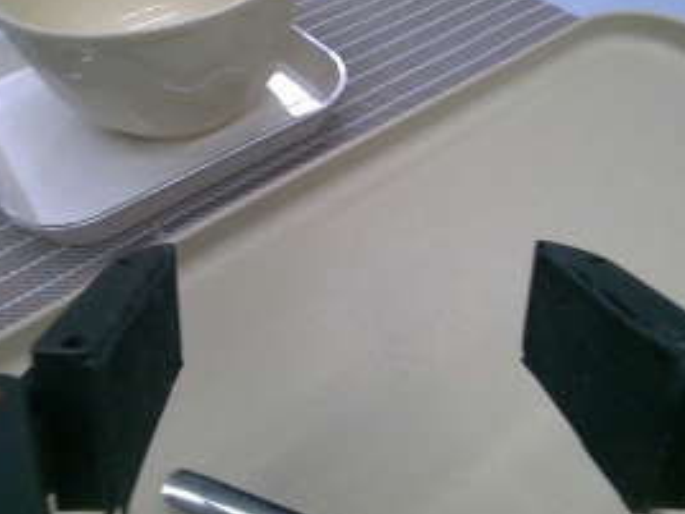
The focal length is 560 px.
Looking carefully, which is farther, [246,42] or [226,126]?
[226,126]

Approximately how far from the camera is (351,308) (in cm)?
18.4

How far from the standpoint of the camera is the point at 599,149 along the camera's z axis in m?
0.231

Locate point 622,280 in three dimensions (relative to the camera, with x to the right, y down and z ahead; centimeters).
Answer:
(4.2, 0.3, 8.7)

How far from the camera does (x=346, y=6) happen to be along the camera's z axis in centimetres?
30.7

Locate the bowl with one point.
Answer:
(139, 29)

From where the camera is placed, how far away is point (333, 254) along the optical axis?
0.646 feet

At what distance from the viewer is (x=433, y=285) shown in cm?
19.0

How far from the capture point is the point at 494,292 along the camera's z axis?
0.188 metres

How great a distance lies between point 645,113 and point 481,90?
6.9 cm

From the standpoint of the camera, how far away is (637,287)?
0.278ft

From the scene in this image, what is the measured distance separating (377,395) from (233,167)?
10.7cm

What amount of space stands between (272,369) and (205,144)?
0.110m

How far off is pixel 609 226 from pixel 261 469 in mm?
147

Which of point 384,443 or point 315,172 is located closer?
point 384,443

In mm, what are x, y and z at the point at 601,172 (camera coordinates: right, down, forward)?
(100, -33, 223)

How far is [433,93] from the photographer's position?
25.8 centimetres

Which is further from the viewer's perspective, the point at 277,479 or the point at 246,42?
the point at 246,42
